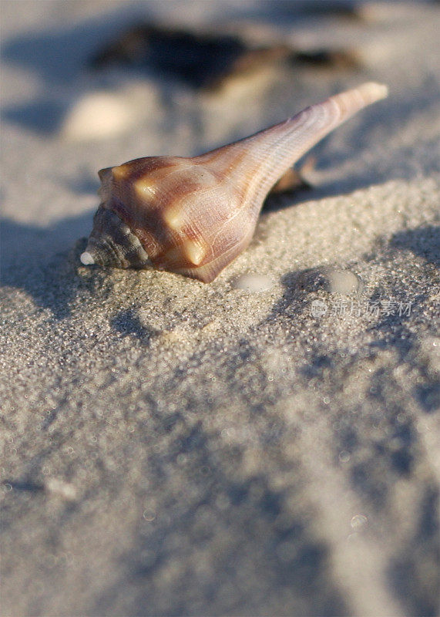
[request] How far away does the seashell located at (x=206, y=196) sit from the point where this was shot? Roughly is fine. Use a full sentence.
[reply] The distance from the camera to the seashell located at (x=206, y=196) is 0.18 m.
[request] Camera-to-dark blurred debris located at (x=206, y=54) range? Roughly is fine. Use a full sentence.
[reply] Relative to the camera, the dark blurred debris located at (x=206, y=54) sits at a depth of 0.27 m.
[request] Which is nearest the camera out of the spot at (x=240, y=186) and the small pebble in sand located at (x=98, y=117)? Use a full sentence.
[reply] Comparing the spot at (x=240, y=186) with the small pebble in sand located at (x=98, y=117), the nearer to the camera is the spot at (x=240, y=186).
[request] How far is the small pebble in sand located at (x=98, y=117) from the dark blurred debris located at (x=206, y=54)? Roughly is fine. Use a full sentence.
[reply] The distance of the small pebble in sand located at (x=98, y=117) from the dark blurred debris located at (x=206, y=54) is about 0.04 m.
